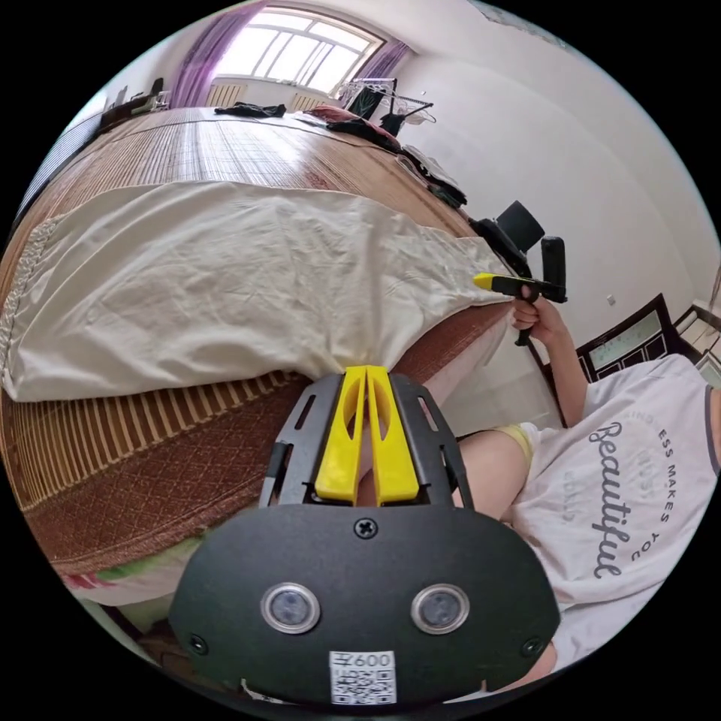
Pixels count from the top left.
Q1. If I'm looking through this camera, how far away is the surface at (384, 336)?
[1] 0.460 m [2] 0.234 m
A1. [1]

Q2. what's the real distance the surface at (411, 260) to the surface at (444, 339)
[1] 0.323 m [2] 0.217 m
A2. [1]

Q3. Could you estimate how far the surface at (411, 260) is from the camera?
[1] 0.707 m [2] 0.423 m [3] 1.180 m
A3. [1]

Q4. In this picture, how far from the camera is the surface at (384, 189)?
[1] 2.085 m [2] 1.030 m [3] 4.219 m [4] 0.509 m
A4. [2]

Q5. From this vantage point, how far off is the surface at (432, 285)?
[1] 0.983 m [2] 0.696 m
A5. [2]

Q6. Distance of the surface at (473, 229) from the lens?
[1] 3.018 m [2] 0.554 m [3] 0.975 m [4] 1.715 m
A6. [4]

Q7. i need the depth for the surface at (517, 268)
[1] 2.996 m [2] 0.562 m [3] 0.981 m [4] 1.715 m
A7. [4]

Q8. What's the z-distance of the surface at (444, 339) from the camera?
[1] 0.631 m [2] 0.372 m
A8. [1]

